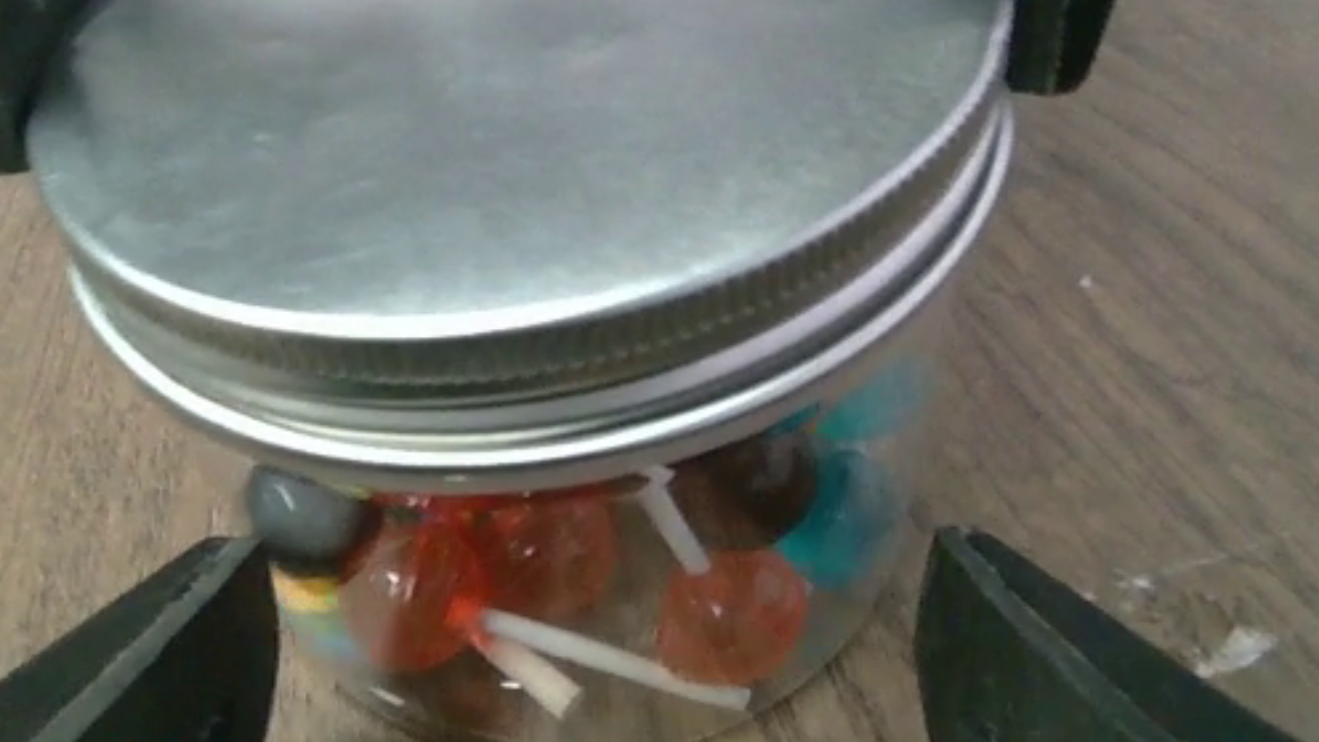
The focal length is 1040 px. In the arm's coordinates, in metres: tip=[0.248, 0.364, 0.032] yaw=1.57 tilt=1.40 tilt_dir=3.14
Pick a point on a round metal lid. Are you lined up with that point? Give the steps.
Round metal lid: at (543, 86)
Where the gripper would land, going straight down: (594, 595)
Gap right in the picture ≈ -0.003 m
Gap up in the picture ≈ 0.010 m
Picture right, in the arm's axes = (cos(yaw), sin(yaw)) = (cos(1.57), sin(1.57)) = (0.001, 1.000)
Picture up, in the arm's axes = (-sin(yaw), cos(yaw)) = (-1.000, 0.001)
Move = gap right · picture right + gap up · picture up = -0.003 · (0.001, 1.000) + 0.010 · (-1.000, 0.001) = (-0.010, -0.003) m
Goal = tip + move = (0.248, 0.364) + (-0.010, -0.003) = (0.238, 0.361) m
Distance to move = √((-0.010)² + (-0.003)²) = 0.010 m
Lined up (within 0.02 m)? 0.010 < 0.02, so yes
